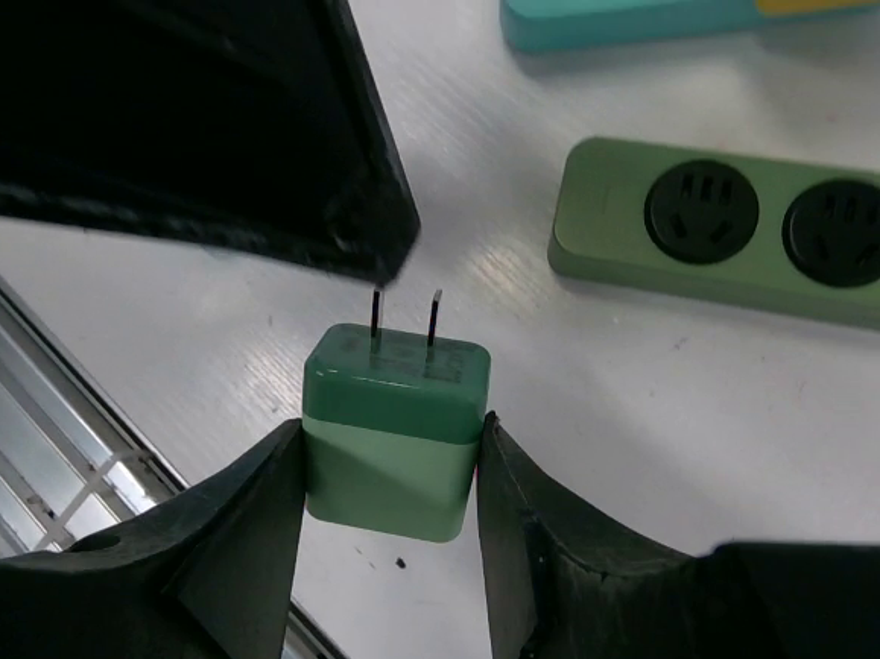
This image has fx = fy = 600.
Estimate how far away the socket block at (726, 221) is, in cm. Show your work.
True size ≈ 5.0 cm
Edges: (715, 299), (737, 155)
Apparent size = √((737 - 715)² + (299 - 155)²) = 146 px
Distance from the camera = focal length × true size / apparent size = 600 × 5.0 / 146 = 20.5 cm
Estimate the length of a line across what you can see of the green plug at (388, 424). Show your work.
True size ≈ 4.8 cm
Edges: (369, 529), (405, 332)
Apparent size = √((405 - 369)² + (529 - 332)²) = 200 px
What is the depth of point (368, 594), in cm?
23.9
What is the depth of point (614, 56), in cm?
24.3
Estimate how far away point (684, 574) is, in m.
0.041
